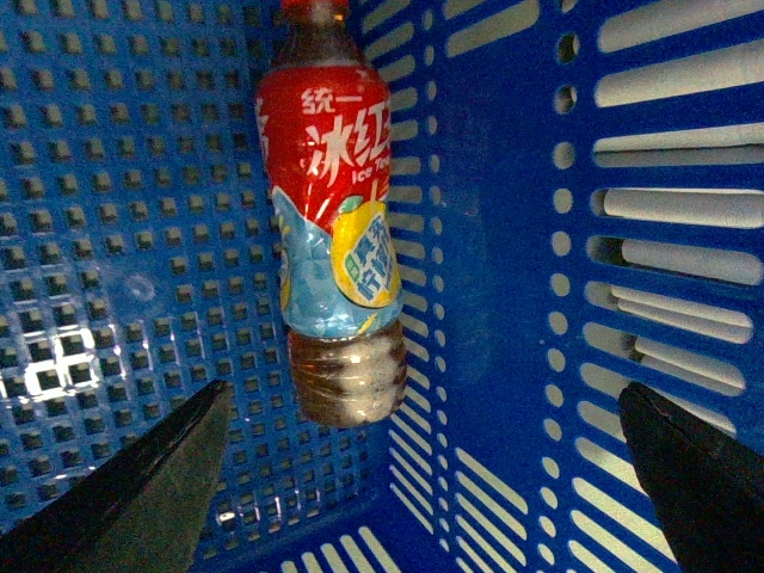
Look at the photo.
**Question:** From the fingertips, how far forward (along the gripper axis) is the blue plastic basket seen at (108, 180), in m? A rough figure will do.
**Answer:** Approximately 0.14 meters.

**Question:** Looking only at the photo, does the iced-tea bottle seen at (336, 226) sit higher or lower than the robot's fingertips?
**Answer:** The iced-tea bottle seen at (336, 226) is higher in the photo.

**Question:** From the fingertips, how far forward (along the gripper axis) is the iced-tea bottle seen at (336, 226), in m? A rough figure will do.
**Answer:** Approximately 0.13 meters.

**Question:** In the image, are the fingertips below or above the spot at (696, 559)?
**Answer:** The fingertips appear above the spot at (696, 559) in the image.

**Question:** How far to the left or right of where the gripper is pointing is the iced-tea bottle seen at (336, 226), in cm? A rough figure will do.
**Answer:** Just about 3 centimeters to the left.

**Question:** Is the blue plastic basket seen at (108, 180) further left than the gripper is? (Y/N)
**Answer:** Y.

